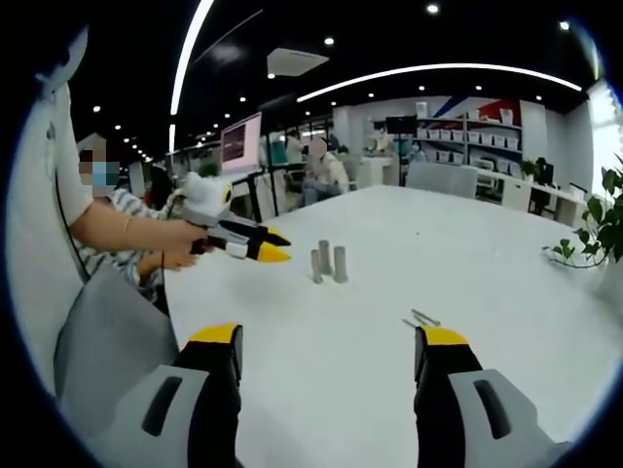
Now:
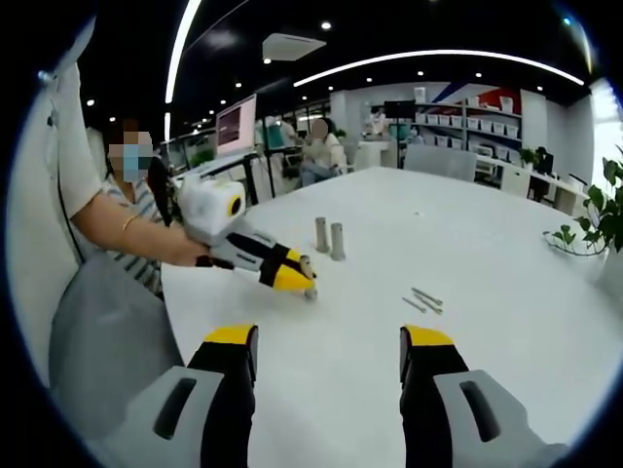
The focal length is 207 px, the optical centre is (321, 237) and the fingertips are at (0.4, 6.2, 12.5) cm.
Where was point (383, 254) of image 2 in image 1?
[384, 276]
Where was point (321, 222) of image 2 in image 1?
[324, 245]
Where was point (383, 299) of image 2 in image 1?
[383, 321]
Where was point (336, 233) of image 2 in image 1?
[339, 256]
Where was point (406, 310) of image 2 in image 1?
[406, 331]
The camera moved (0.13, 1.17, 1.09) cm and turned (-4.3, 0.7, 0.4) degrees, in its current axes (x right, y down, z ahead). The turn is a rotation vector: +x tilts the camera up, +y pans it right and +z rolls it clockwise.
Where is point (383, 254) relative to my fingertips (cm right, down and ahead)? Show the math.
Same point in image 1: (384, 276)
Lens distortion: small
Without the rotation = (384, 276) rotated by (4.3, -0.7, -0.4) degrees = (381, 260)
Disparity in y = 260 − 254 = 6 px, too small to triangulate
Depth ≈ 36.2 cm
Right of the camera ≈ 11.1 cm
Down from the camera ≈ 3.1 cm
From the fingertips = (right, down, depth) − fingertips = (11.1, 3.1, 36.2) − (0.4, 6.2, 12.5) = (10.7, -3.1, 23.7) cm
Between the fingers? no
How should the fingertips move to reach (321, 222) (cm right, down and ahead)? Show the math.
Same point in image 1: (324, 245)
Lens distortion: small
Without the rotation = (324, 245) rotated by (4.3, -0.7, -0.4) degrees = (321, 229)
Disparity in y = 229 − 222 = 7 px, too small to triangulate
Depth ≈ 36.6 cm
Right of the camera = (x − centre x) × depth ÷ focal length = (321 − 321) × 36.6 ÷ 207 = 0.0 cm
Down from the camera = (y − centre y) × depth ÷ focal length = (222 − 237) × 36.6 ÷ 207 = -2.7 cm
From the fingertips = (right, down, depth) − fingertips = (0.0, -2.7, 36.6) − (0.4, 6.2, 12.5) = (-0.4, -8.9, 24.1) cm
Between the fingers? no
